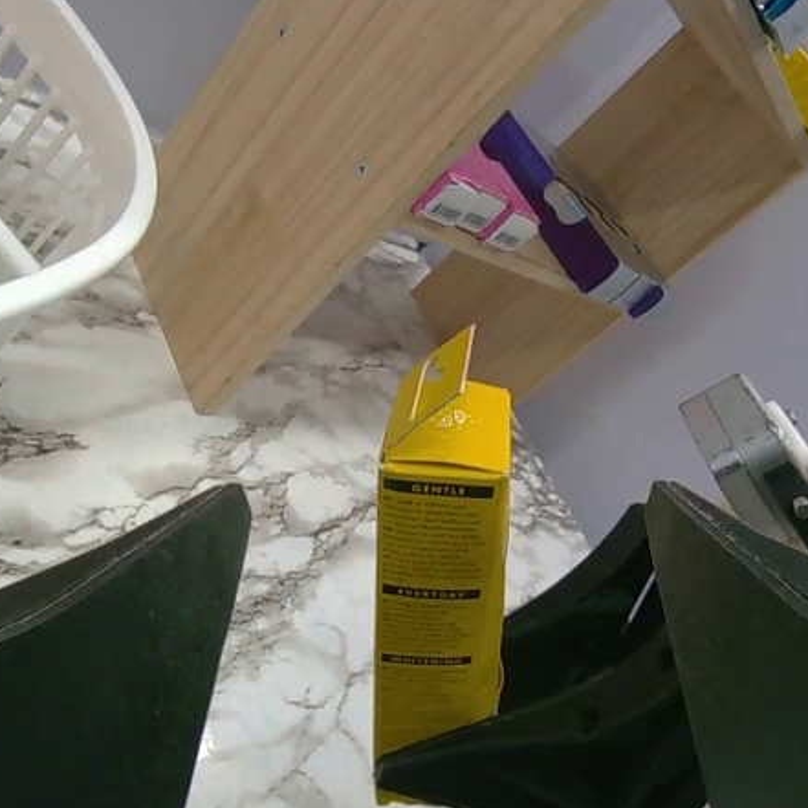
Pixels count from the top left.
* **distance, fingertips to the carton at pixel (444, 480):** 2.7 centimetres
